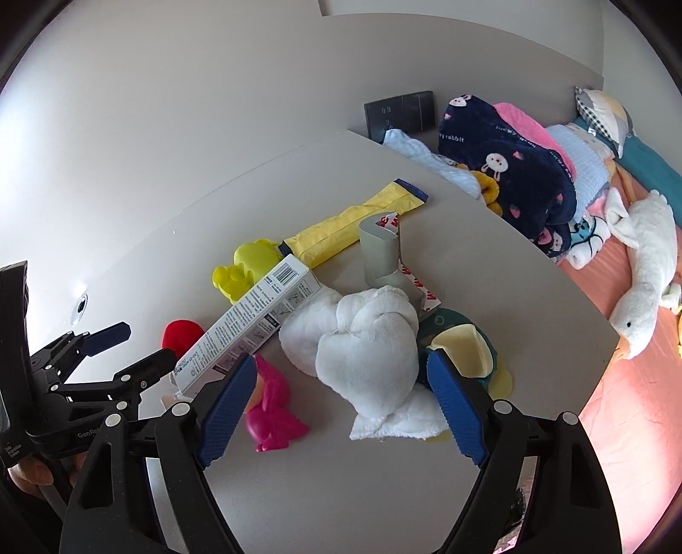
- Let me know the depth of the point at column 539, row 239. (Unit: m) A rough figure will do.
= 0.34
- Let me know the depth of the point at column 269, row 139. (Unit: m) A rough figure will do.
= 0.35
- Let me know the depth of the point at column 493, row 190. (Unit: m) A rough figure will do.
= 0.34
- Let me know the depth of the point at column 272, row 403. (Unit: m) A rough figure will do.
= 0.14
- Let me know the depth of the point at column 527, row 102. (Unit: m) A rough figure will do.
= 0.55
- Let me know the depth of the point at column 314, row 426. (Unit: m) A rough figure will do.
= 0.16
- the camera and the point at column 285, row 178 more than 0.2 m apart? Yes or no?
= yes
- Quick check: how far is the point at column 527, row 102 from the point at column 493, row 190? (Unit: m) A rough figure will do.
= 0.66
